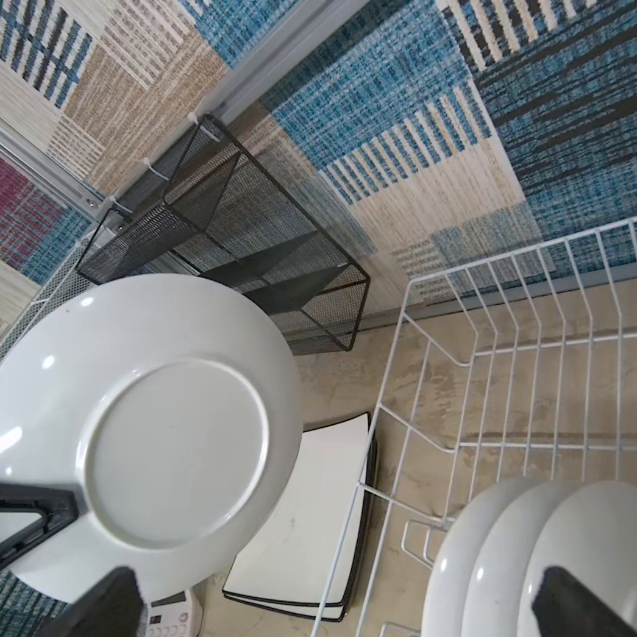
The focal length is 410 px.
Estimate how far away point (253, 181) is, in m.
0.586
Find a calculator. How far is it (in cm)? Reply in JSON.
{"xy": [176, 613], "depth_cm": 62.0}
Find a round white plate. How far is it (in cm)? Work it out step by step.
Position in the image: (139, 405)
Opposite edges: (78, 296), (202, 578)
Size in the image = √((202 − 78)² + (578 − 296)²) = 308 px
Real size ≈ 17.2 cm
Distance from the camera = focal length × real size / size in the image = 410 × 17.2 / 308 = 22.9 cm
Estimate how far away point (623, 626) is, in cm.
7.3
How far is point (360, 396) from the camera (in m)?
0.641
